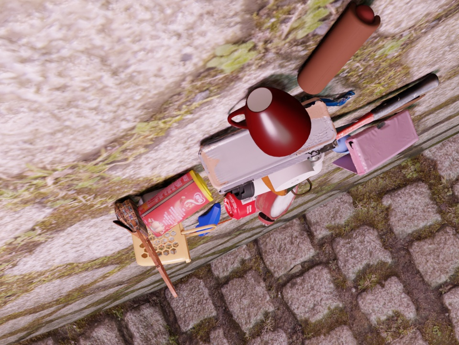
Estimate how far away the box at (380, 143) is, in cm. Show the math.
Edge pixels: (333, 164), (413, 125)
Physical size across the view ≈ 21.9 cm
Apparent size = sqrt((413 - 333)^2 + (164 - 125)^2) = 89 px
Focal length ≈ 440 px
Distance = focal length * physical size / apparent size = 440 * 21.9 / 89 = 108.3 cm
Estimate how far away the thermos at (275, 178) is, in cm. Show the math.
Edge pixels: (237, 198), (322, 164)
Physical size across the view ≈ 20.8 cm
Apparent size = sqrt((322 - 237)^2 + (198 - 164)^2) = 92 px
Distance = focal length * physical size / apparent size = 440 * 20.8 / 92 = 99.5 cm
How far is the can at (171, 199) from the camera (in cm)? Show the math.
Edge pixels: (144, 223), (205, 182)
Physical size across the view ≈ 13.2 cm
Apparent size = sqrt((205 - 144)^2 + (223 - 182)^2) = 73 px
Distance = focal length * physical size / apparent size = 440 * 13.2 / 73 = 79.6 cm
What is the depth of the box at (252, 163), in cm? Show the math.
Edge pixels: (205, 172), (333, 122)
Physical size across the view ≈ 22.8 cm
Apparent size = sqrt((333 - 205)^2 + (172 - 122)^2) = 137 px
Distance = focal length * physical size / apparent size = 440 * 22.8 / 137 = 73.2 cm
